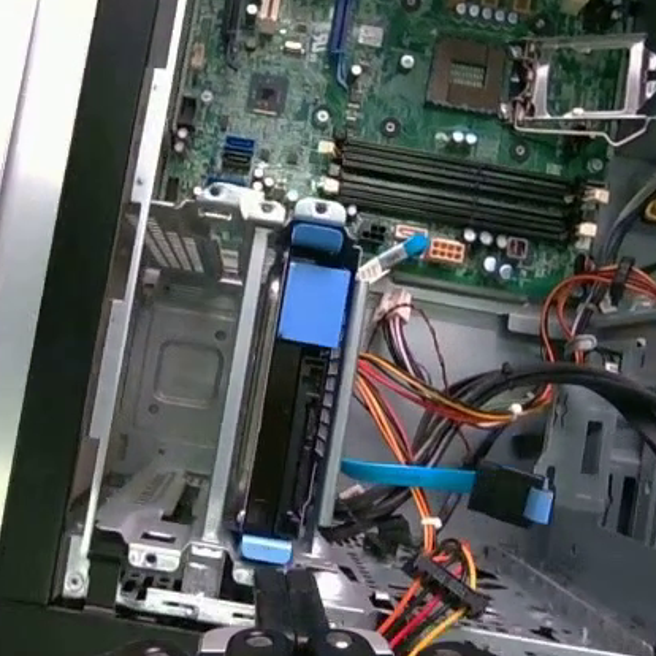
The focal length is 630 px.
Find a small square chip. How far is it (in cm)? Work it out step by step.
Location: (466, 76)
Endpoints: (432, 69), (502, 81)
Span in pixels = √((502 − 432)² + (81 − 69)²) = 71 px
Actual span ≈ 4.1 cm
Depth = focal length × actual span ÷ span in pixels = 630 × 4.1 ÷ 71 = 36.4 cm
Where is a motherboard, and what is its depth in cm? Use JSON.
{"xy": [363, 86], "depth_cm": 36.1}
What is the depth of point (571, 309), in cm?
36.0
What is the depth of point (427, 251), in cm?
34.9
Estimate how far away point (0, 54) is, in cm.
37.9
